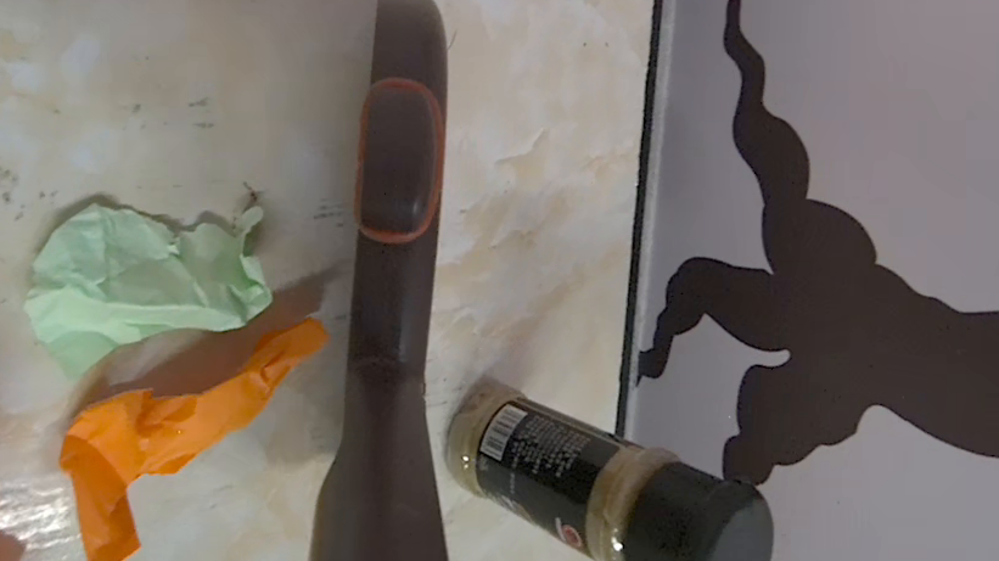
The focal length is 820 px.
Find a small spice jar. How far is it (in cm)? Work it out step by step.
Position in the image: (593, 477)
Endpoints: (579, 551), (641, 446)
Span in pixels = sqrt((641 - 579)^2 + (551 - 446)^2) = 122 px
Real span ≈ 3.6 cm
Depth = focal length * real span / span in pixels = 820 * 3.6 / 122 = 24.2 cm
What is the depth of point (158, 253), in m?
0.224
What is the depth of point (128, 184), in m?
0.218
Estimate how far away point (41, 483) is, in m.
0.219
